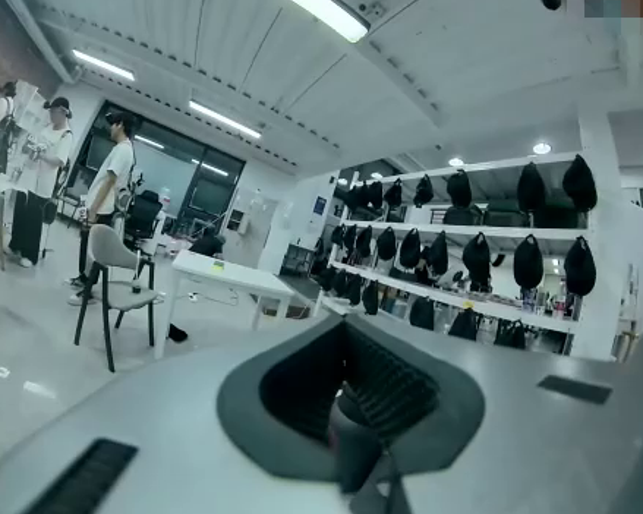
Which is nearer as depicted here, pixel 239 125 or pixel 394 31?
pixel 394 31

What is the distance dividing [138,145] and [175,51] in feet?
7.733

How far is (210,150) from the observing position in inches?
152.55

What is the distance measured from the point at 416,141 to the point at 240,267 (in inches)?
99.00

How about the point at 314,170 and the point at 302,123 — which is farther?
the point at 314,170

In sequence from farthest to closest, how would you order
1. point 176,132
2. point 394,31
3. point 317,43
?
point 176,132 → point 317,43 → point 394,31

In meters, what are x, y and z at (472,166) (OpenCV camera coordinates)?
(1.003, -0.566, 1.186)

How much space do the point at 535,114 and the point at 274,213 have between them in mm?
4260

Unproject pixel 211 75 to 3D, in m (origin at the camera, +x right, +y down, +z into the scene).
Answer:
(-1.610, -2.425, 2.263)

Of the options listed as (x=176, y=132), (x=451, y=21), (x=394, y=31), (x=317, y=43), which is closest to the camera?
(x=451, y=21)

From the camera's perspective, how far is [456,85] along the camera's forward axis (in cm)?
146.8

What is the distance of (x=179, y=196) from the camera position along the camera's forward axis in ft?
13.042

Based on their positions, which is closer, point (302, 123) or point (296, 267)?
point (302, 123)

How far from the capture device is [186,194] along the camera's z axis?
12.579 ft

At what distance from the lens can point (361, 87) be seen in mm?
1928

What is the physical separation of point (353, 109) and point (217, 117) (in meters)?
2.079

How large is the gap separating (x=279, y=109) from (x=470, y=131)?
2628mm

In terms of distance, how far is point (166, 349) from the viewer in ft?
5.113

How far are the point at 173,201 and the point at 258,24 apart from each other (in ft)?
12.067

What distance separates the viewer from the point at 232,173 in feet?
13.477

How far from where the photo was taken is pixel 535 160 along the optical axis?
829mm

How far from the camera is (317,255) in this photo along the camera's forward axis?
4789 mm

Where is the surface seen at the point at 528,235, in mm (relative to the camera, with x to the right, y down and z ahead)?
(1037, -59, 857)
